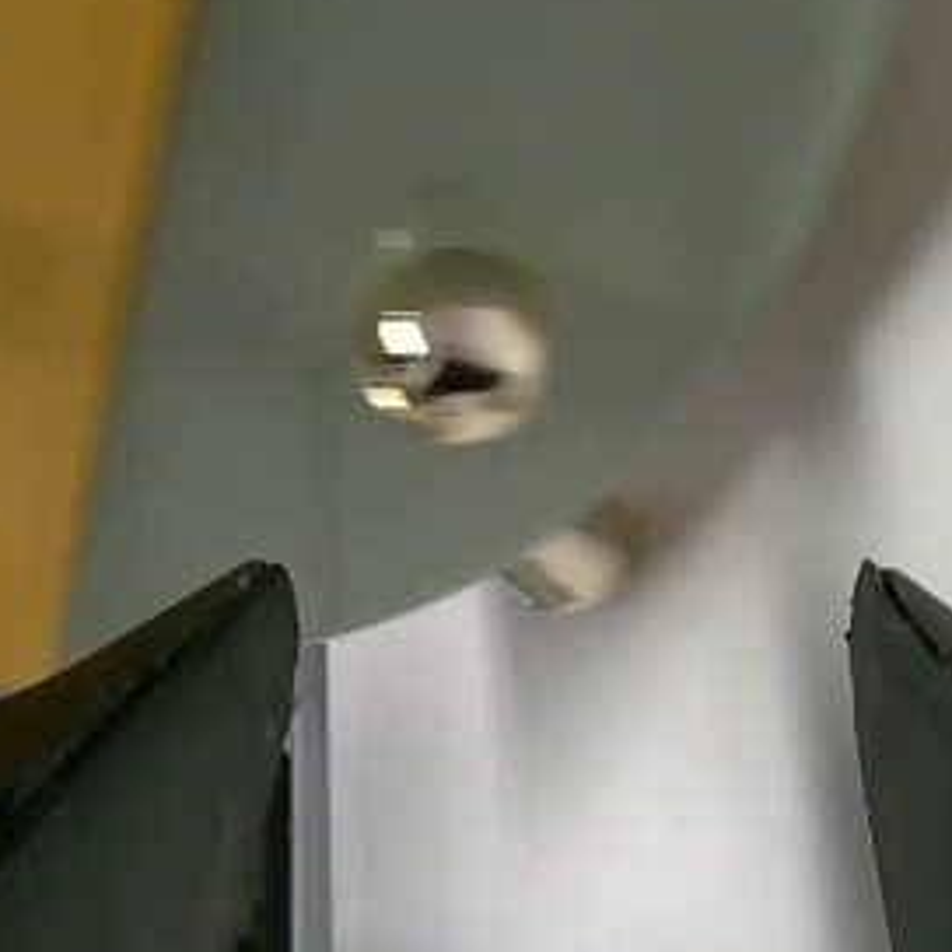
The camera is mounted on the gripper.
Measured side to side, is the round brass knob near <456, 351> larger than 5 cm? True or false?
false
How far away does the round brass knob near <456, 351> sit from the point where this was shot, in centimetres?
15.8 cm
